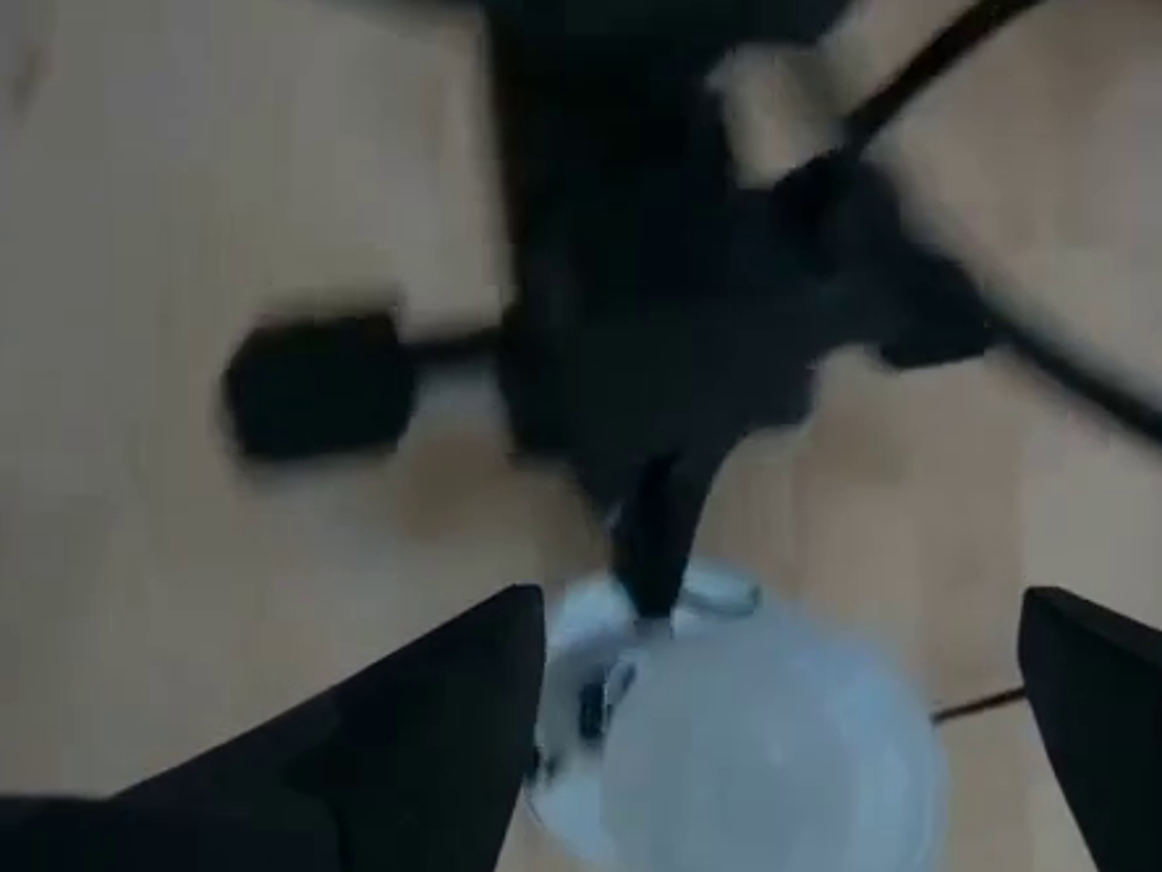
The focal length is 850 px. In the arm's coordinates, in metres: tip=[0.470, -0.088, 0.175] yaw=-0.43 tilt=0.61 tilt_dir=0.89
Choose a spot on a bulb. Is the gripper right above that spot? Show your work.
Bulb: at (755, 773)
Going straight down, the gripper lands at: (724, 624)
Error right in the picture: about 0.003 m
Error up in the picture: about -0.024 m
Picture right, in the arm's axes = (cos(yaw), sin(yaw)) = (cos(-0.43), sin(-0.43)) = (0.909, -0.417)
Picture up, in the arm's axes = (-sin(yaw), cos(yaw)) = (0.417, 0.909)
Move = error right * picture right + error up * picture up = 0.003 * (0.909, -0.417) + (-0.024) * (0.417, 0.909) = (-0.007, -0.023) m
New position = tip + move = (0.470, -0.088) + (-0.007, -0.023) = (0.463, -0.111) m
Distance to move = sqrt((-0.007)^2 + (-0.023)^2) = 0.024 m
Lined up (within 0.02 m)? 0.024 >= 0.02, so no
